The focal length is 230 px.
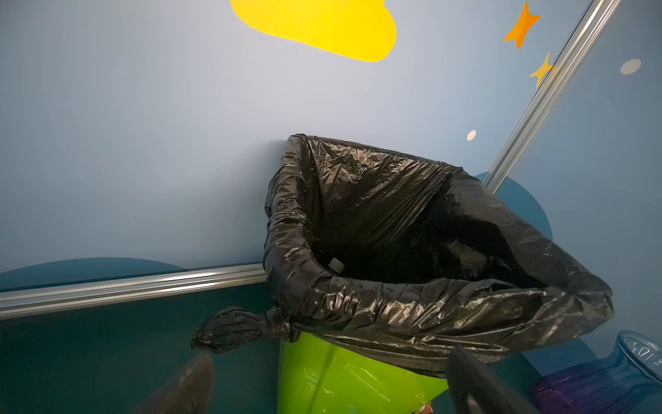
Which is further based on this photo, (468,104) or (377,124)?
(468,104)

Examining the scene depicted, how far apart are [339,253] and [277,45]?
1.128ft

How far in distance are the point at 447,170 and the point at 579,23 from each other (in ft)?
1.480

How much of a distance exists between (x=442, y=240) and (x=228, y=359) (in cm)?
43.7

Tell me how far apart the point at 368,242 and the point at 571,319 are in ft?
1.070

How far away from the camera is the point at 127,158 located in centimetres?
34.1

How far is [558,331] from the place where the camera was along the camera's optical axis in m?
0.160

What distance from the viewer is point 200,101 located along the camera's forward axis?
12.98 inches

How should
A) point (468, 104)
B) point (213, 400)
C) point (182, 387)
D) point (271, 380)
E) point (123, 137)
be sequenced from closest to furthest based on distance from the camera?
1. point (182, 387)
2. point (123, 137)
3. point (213, 400)
4. point (271, 380)
5. point (468, 104)

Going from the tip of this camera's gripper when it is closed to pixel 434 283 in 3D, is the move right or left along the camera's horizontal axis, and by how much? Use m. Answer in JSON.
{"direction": "right", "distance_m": 0.078}

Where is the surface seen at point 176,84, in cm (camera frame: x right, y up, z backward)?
(-20.1, 17.8, -30.9)

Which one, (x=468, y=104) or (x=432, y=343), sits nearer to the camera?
(x=432, y=343)

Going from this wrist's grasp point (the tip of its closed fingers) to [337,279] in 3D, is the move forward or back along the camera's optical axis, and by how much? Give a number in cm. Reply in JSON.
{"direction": "forward", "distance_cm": 5.3}

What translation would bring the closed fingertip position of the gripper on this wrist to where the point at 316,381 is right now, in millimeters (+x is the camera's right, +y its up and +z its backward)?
(-11, -117, -176)

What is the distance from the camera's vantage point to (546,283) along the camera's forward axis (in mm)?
223

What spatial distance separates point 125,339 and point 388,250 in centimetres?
52.8

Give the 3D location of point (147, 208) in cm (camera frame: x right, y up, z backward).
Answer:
(-30.6, 2.8, -39.5)

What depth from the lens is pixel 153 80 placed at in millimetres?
299

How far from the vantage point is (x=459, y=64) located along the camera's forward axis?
0.439 metres

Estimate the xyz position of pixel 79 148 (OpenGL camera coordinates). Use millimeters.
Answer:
(-335, 100, -315)

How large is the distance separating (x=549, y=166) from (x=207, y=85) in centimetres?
76.5

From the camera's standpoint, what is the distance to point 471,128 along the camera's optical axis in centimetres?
55.0

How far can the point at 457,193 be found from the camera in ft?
1.172

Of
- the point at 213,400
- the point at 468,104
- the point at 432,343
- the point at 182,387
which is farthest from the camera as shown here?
the point at 468,104

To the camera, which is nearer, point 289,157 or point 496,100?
point 289,157

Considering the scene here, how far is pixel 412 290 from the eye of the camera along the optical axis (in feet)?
0.517

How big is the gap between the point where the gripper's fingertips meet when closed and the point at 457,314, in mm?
105
